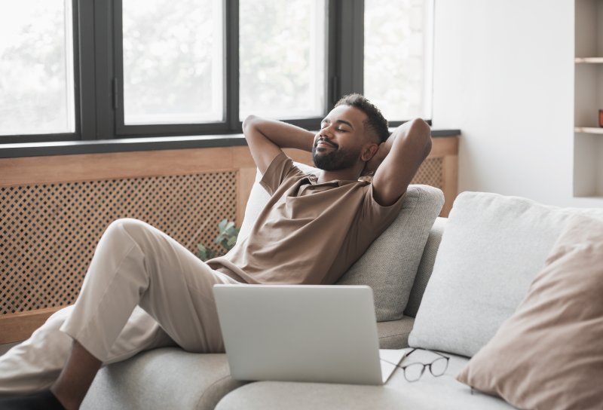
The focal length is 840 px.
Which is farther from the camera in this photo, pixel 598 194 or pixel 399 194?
pixel 598 194

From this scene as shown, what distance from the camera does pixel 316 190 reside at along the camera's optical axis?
2648 mm

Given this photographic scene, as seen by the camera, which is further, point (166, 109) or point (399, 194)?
point (166, 109)

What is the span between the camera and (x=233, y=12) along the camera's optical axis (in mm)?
4254

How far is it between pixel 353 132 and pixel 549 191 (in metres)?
2.15

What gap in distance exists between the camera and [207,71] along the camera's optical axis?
14.1 ft

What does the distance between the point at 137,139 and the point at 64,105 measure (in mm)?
365

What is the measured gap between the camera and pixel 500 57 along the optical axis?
4699 mm

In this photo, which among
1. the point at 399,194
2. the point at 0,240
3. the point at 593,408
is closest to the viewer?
the point at 593,408

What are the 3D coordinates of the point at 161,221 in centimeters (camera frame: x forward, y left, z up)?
(386, 65, -7)

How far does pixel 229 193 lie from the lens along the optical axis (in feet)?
13.3

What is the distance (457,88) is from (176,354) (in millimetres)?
3255

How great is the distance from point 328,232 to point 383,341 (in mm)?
381

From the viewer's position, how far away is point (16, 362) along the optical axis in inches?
80.4

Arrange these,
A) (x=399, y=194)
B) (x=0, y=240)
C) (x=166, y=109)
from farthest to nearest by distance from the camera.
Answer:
(x=166, y=109), (x=0, y=240), (x=399, y=194)

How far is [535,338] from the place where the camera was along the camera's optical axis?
174cm

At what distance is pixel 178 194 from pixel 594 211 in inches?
87.8

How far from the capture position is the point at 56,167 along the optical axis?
3.50m

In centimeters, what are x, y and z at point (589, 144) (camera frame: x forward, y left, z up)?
(447, -154, 32)

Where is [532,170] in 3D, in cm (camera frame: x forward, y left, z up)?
(461, -127, 19)

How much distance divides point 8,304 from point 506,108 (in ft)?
9.30

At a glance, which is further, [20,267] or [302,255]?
[20,267]

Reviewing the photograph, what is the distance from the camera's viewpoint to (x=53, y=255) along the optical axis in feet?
11.7
